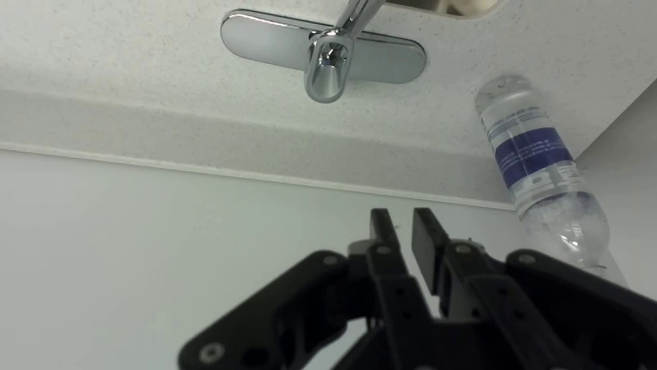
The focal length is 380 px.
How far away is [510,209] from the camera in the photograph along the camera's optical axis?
561mm

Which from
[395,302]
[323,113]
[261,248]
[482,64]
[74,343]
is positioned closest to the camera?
[395,302]

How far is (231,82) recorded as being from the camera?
1.668 feet

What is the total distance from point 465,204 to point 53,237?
0.518 metres

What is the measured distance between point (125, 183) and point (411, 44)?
15.31 inches

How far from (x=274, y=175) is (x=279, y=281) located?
0.399m

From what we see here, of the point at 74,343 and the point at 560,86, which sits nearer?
the point at 74,343

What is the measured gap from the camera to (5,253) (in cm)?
39.2

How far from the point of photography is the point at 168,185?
470 mm

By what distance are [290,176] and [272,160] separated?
36 mm

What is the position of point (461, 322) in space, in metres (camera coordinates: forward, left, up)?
(0.096, -0.033, -0.035)

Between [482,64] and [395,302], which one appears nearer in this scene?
[395,302]

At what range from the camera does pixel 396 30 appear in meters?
0.452

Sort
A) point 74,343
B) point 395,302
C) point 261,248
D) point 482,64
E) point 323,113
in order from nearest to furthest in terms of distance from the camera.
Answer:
point 395,302, point 74,343, point 261,248, point 482,64, point 323,113

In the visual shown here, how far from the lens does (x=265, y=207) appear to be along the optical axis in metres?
0.481

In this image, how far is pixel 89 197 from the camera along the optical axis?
1.450ft

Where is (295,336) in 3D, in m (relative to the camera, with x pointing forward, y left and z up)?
(0.101, 0.009, -0.040)

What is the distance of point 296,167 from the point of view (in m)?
0.519

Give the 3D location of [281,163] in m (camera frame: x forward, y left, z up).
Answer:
(0.517, 0.067, 0.030)

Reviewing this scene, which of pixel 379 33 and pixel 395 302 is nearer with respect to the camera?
pixel 395 302

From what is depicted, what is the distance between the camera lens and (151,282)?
1.291 ft

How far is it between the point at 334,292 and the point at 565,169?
0.387 m

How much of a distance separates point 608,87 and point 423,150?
10.16 inches
